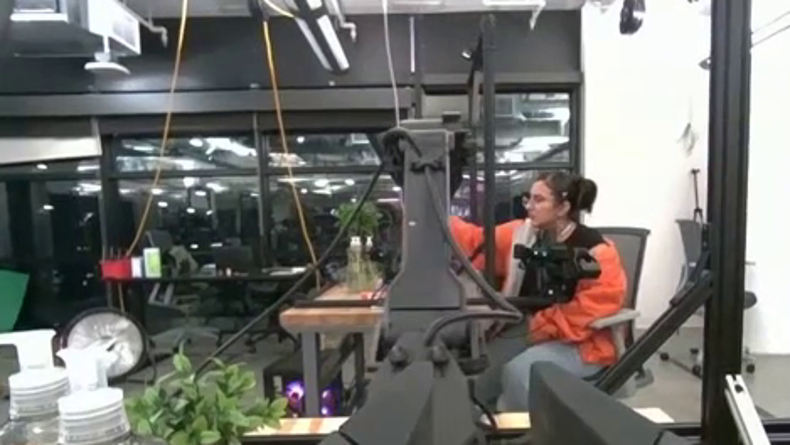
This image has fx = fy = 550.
If we only count the gripper's forward direction, how far is the bottle at 24,440 from the fingertips? Report lengths in centimetres. Tell me briefly.
12.8 centimeters.
Estimate the left/right move needed to align the gripper with the bottle at 24,440. Report lengths in centimetres. Tell me briefly.
Roughly 21.3 centimeters left.
In the tool frame, what's the up-or-down component of the offset to the bottle at 24,440 from the tool axis? Report lengths in centimetres. Tell me briefly.
Target offset 10.3 centimeters down.
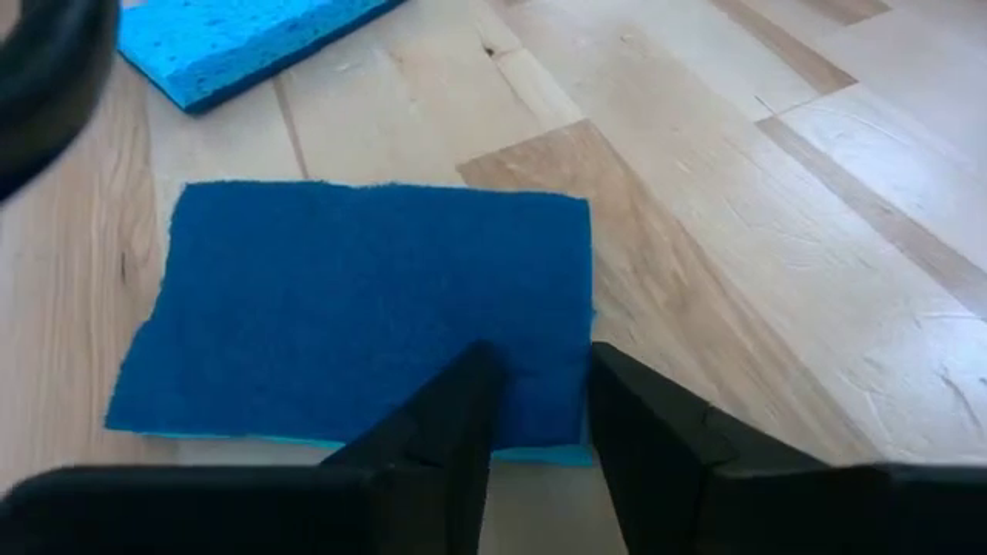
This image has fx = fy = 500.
If we only count the gripper's forward direction, how far is the blue sponge at 207,47 from the fingertips? Report lengths in centimetres. Tell me briefly.
7.0 centimeters.
Estimate the left/right move needed to align the gripper with the blue sponge at 207,47. Report lengths in centimetres. Tell me briefly.
Roughly 9.9 centimeters left.
In the tool frame, what's the up-or-down component of the offset to the blue sponge at 207,47 from the tool axis? Report lengths in centimetres. Tell me briefly.
Target offset 7.1 centimeters up.
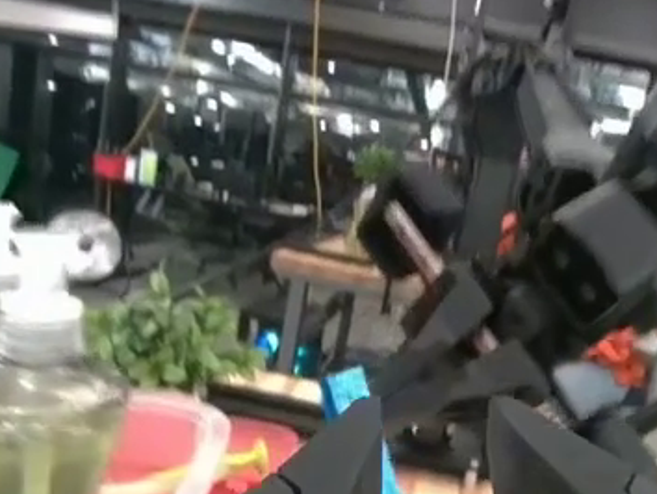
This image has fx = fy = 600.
If we only count the gripper's forward direction, how far is the bottle at 32,411 from the fingertips? Report lengths in centimetres. Tell me briefly.
7.9 centimeters.
Estimate the left/right move needed to align the gripper with the bottle at 32,411. Report lengths in centimetres. Tell me briefly.
Roughly 12.7 centimeters left.
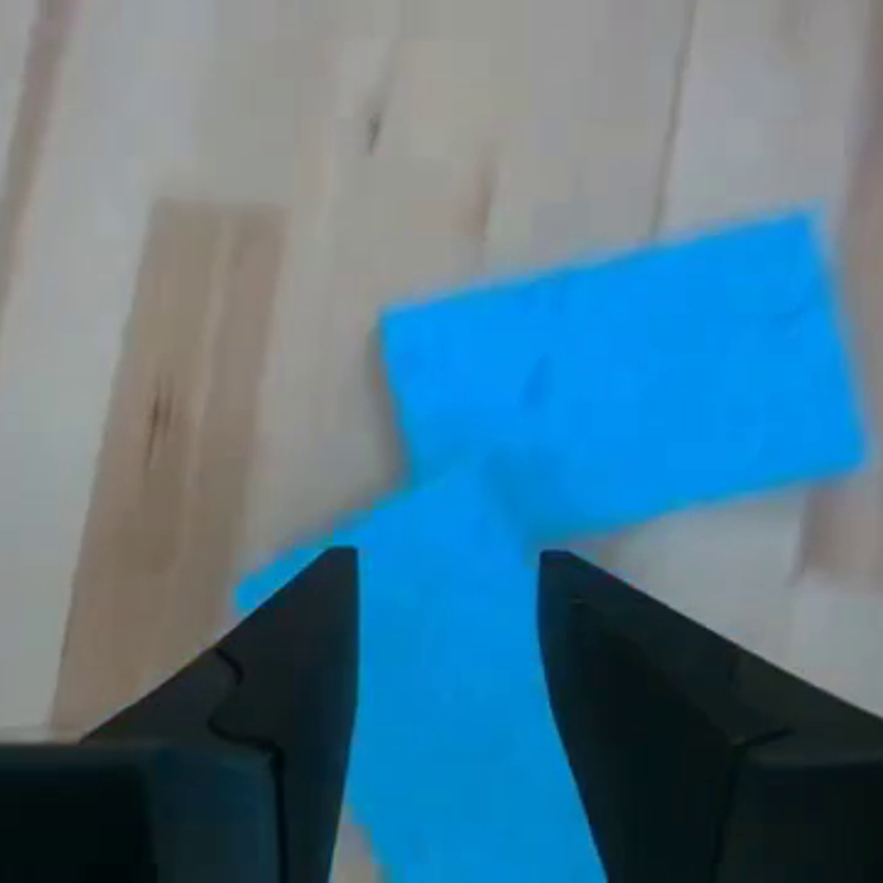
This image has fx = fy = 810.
If we only count the gripper's forward direction, how far is the blue sponge at 636,371 from the fingertips? Report lengths in centimetres. Tell me briefly.
11.5 centimeters.
Estimate the left/right move needed to align the gripper with the blue sponge at 636,371. Report lengths in centimetres. Tell me briefly.
Roughly 6.2 centimeters right.
